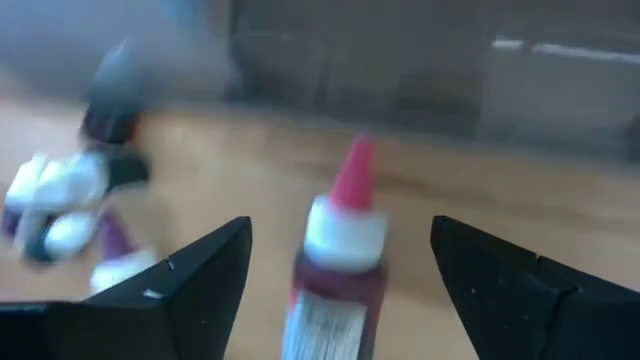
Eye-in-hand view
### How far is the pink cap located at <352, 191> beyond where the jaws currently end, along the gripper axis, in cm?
roughly 0.7 cm

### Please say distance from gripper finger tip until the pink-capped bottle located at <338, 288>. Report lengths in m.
roughly 0.018 m

